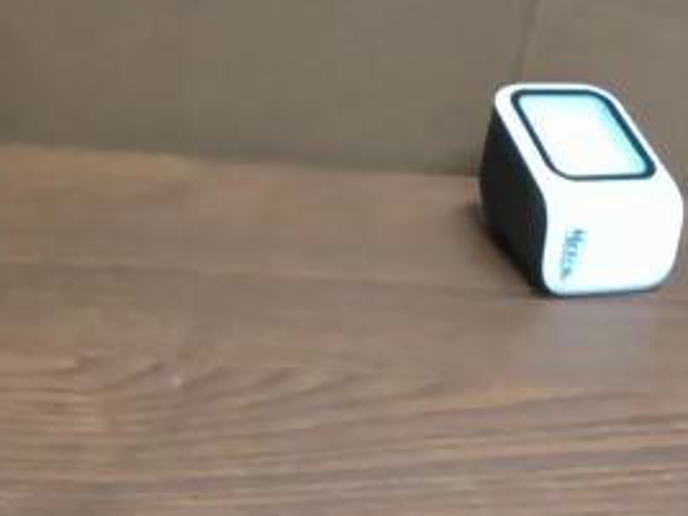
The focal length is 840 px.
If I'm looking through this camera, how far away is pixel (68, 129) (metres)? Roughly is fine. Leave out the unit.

0.61

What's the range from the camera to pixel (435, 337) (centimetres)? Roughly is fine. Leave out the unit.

44

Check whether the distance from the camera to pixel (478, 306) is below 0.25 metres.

nope

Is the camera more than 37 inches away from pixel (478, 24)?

nope

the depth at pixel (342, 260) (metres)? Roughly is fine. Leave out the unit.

0.50

